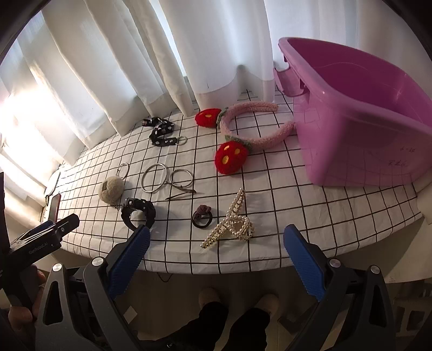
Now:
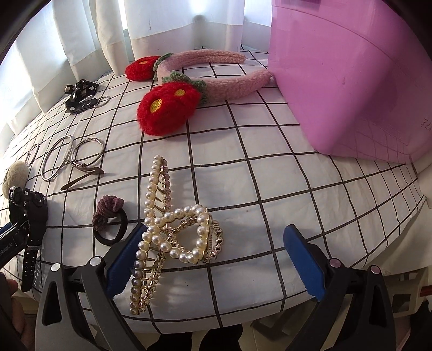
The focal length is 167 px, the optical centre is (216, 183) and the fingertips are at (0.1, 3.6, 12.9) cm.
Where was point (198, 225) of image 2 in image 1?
[242, 223]
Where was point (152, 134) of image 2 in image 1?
[224, 174]
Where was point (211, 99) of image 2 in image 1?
[254, 150]
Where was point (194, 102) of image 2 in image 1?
[245, 157]
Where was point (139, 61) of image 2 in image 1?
[204, 113]
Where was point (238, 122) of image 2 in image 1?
[269, 166]
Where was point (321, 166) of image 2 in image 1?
[313, 192]
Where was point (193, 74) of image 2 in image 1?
[243, 124]
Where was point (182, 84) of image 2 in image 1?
[238, 145]
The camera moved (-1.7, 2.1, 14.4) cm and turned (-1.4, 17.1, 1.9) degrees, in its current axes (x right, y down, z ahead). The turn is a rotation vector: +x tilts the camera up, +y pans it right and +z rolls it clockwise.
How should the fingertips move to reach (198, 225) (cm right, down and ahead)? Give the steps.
Same point in image 1: (242, 223)
Lens distortion: small
Corrected for the turn = (242, 223) rotated by (1.4, -17.1, -1.9) degrees = (193, 219)
Parallax in y = 219 - 225 = -6 px, too small to triangulate
Estimated depth: about 11.2 cm
Right of the camera = (x - centre x) * depth / focal length = (198 - 216) * 11.2 / 167 = -1.2 cm
Down from the camera = (y - centre y) * depth / focal length = (225 - 183) * 11.2 / 167 = 2.8 cm
From the fingertips = (right, down, depth) - fingertips = (-1.2, 2.8, 11.2) - (0.1, 3.6, 12.9) = (-1.3, -0.8, -1.7) cm
Would closing now pinch that exact spot? maybe
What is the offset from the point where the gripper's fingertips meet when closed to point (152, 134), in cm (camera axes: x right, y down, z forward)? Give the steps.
Same point in image 1: (224, 174)
Lens distortion: too large to triangulate
Estimated depth: about 13.5 cm
Right of the camera: about -5.7 cm
Down from the camera: about -4.4 cm
From the fingertips = (right, down, depth) - fingertips = (-5.7, -4.4, 13.5) - (0.1, 3.6, 12.9) = (-5.8, -8.0, 0.6) cm
Would closing now pinch that exact spot? no
